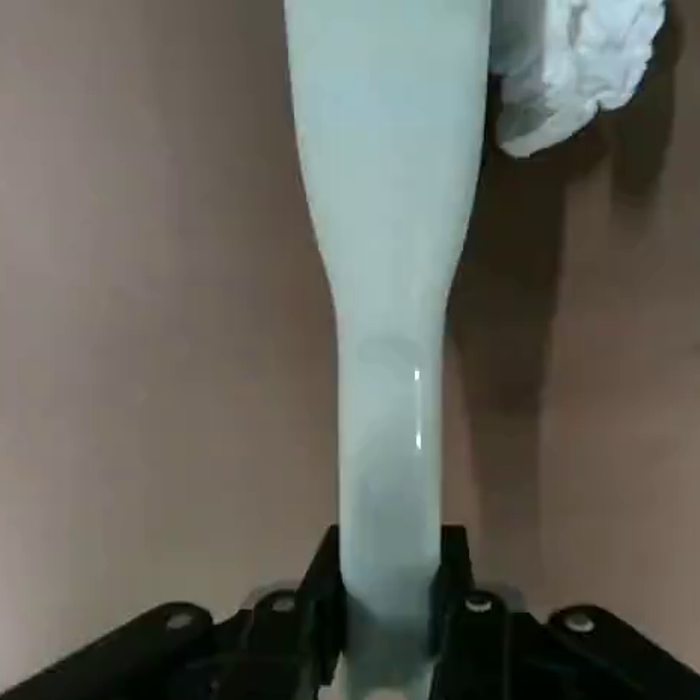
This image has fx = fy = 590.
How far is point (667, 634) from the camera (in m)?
0.247
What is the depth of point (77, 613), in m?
0.261
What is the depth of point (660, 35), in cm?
15.0
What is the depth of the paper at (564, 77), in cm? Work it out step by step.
Actual span ≈ 3.8 cm
Edge pixels: (500, 77), (641, 77)
Span in pixels = 641 − 500 = 141 px
Depth = focal length × actual span / span in pixels = 590 × 3.8 / 141 = 15.9 cm
